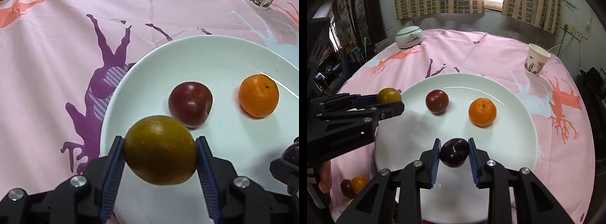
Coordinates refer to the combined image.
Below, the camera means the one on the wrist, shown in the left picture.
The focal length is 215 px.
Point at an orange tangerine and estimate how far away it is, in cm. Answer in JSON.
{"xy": [258, 95], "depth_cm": 19.5}
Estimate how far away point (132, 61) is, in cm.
24.5
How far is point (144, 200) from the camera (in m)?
0.151
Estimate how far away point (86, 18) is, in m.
0.273
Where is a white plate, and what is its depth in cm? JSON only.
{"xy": [229, 53], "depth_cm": 24.3}
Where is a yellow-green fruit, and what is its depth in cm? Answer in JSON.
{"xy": [159, 149], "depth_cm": 10.2}
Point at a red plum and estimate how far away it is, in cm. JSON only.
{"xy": [190, 102], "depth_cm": 17.7}
